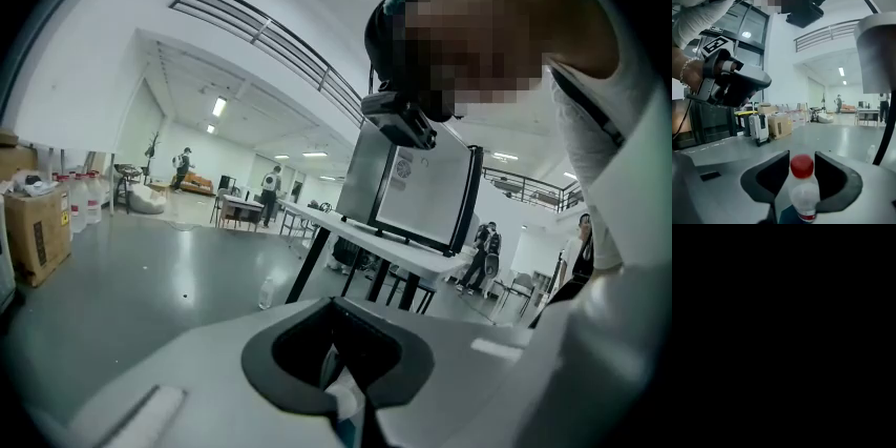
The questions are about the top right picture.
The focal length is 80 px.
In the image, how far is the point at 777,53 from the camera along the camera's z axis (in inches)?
113.31

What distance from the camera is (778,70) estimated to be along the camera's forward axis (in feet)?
9.821

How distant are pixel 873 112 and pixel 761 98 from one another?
3.643 meters

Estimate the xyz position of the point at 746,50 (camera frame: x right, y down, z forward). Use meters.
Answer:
(-1.385, -2.091, 2.443)

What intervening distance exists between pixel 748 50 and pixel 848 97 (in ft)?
26.386

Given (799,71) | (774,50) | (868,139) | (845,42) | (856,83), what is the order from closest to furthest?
1. (868,139)
2. (845,42)
3. (774,50)
4. (799,71)
5. (856,83)

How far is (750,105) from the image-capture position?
2619mm

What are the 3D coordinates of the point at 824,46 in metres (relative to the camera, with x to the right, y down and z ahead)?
(1.398, -2.488, 2.348)

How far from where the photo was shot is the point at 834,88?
6.776 m

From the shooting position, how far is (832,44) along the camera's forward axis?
212.0 centimetres

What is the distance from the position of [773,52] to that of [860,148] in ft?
12.310

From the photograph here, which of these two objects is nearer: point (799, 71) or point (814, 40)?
point (814, 40)

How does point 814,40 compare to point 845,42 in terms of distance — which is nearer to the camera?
point 845,42

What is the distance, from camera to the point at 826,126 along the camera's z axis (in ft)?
8.076

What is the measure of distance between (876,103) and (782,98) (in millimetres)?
8098

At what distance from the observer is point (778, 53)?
114.03 inches

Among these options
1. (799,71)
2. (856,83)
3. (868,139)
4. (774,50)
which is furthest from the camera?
(856,83)

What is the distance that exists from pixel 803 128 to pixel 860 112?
1.908m

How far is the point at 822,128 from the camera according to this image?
2374 mm

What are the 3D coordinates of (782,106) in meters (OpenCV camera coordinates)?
(-0.042, -0.151, 2.433)

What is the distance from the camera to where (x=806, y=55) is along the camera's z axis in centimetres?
290.3

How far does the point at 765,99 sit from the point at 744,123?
116.9 centimetres
